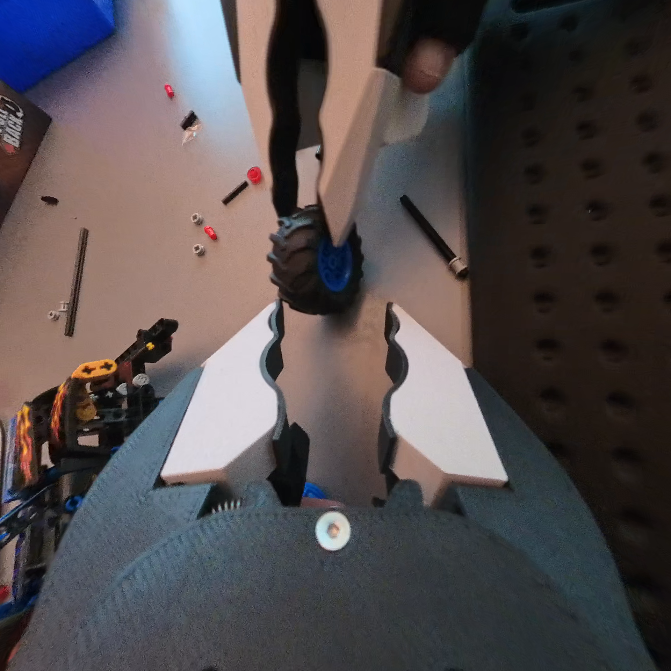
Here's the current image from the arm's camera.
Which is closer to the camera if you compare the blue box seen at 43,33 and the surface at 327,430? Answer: The surface at 327,430 is closest.
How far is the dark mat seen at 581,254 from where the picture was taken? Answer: 12.7 cm, roughly.
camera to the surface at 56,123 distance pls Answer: The surface at 56,123 sits about 28.8 cm away.
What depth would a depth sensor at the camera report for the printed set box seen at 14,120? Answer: About 26.9 cm.
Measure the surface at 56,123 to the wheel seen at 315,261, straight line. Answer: They're about 36.7 cm apart.
